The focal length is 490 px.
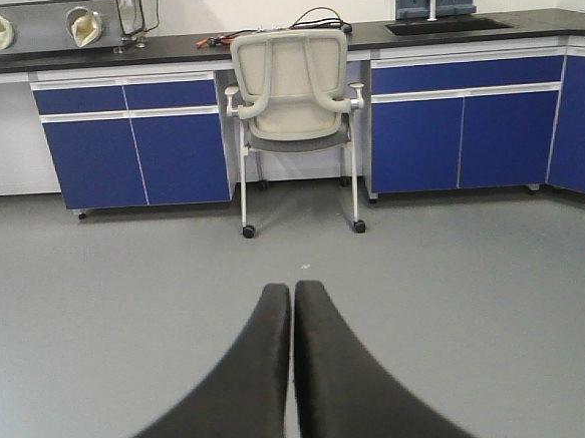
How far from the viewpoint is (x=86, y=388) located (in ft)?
4.687

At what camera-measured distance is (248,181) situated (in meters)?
2.657

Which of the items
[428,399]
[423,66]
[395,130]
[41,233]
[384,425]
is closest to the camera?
[384,425]

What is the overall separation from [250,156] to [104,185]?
28.55 inches

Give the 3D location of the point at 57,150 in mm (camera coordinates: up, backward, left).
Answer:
(302, -2168, 1033)

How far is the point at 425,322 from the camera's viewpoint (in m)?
1.578

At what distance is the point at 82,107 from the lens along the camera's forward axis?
6.813ft

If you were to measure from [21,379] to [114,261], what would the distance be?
63.3 cm

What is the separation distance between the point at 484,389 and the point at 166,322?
0.984m

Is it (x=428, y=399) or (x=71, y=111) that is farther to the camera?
(x=71, y=111)

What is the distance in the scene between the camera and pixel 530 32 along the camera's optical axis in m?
1.923

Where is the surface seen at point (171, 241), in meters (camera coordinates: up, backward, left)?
(-0.095, -2.149, 0.527)

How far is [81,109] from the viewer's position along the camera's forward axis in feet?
6.821

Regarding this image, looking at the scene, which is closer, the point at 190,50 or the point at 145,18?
the point at 190,50

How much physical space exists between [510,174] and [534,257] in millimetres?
520

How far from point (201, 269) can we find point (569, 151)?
5.337 ft

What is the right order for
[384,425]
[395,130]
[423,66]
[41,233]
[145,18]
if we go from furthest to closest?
[145,18]
[41,233]
[395,130]
[423,66]
[384,425]

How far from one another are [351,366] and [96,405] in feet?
4.847

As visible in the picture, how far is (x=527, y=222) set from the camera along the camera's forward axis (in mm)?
2079

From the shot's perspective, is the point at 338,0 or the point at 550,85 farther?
the point at 338,0

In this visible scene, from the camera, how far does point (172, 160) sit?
7.208 feet

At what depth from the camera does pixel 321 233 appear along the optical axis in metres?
2.120

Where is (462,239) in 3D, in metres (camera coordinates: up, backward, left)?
(-0.079, -1.995, -0.681)
